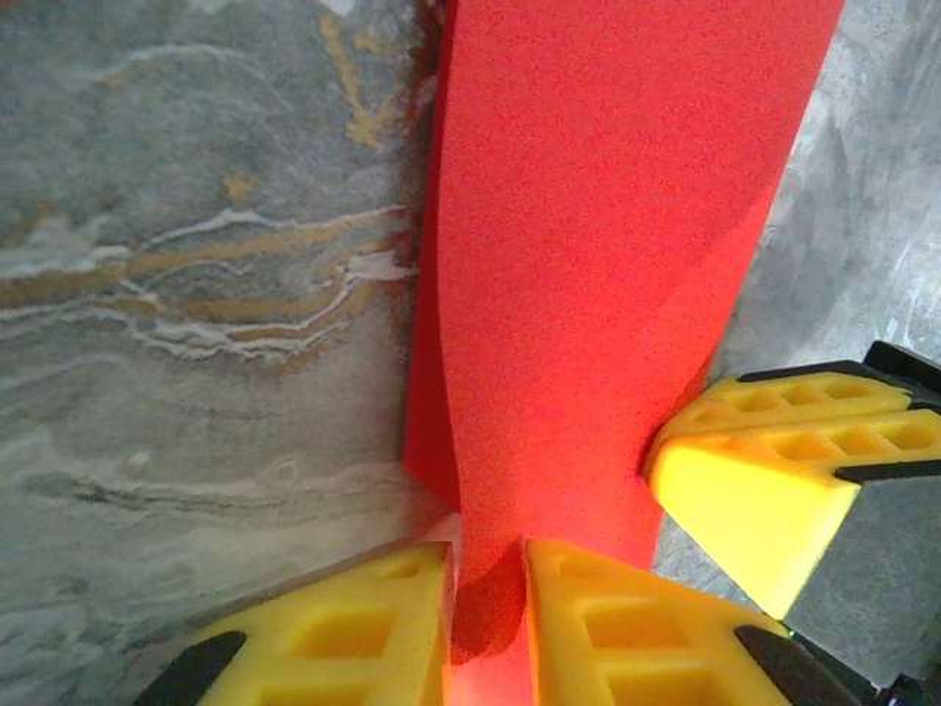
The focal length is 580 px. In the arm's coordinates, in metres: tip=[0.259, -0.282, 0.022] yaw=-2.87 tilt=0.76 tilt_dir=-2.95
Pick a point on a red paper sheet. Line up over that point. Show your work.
Red paper sheet: pixel (615, 136)
Going straight down, the gripper lands at: (456, 545)
Error right in the picture ≈ 0.033 m
Error up in the picture ≈ 0.062 m
Picture right, in the arm's axes = (cos(yaw), sin(yaw)) = (cos(-2.87), sin(-2.87)) = (-0.963, -0.268)
Picture up, in the arm's axes = (-sin(yaw), cos(yaw)) = (0.268, -0.963)
Move = error right * picture right + error up * picture up = 0.033 * (-0.963, -0.268) + 0.062 * (0.268, -0.963) = (-0.015, -0.069) m
New position = tip + move = (0.259, -0.282) + (-0.015, -0.069) = (0.244, -0.351) m
Distance to move = sqrt((-0.015)^2 + (-0.069)^2) = 0.071 m
Lined up already (within 0.02 m)? 0.071 >= 0.02, so no
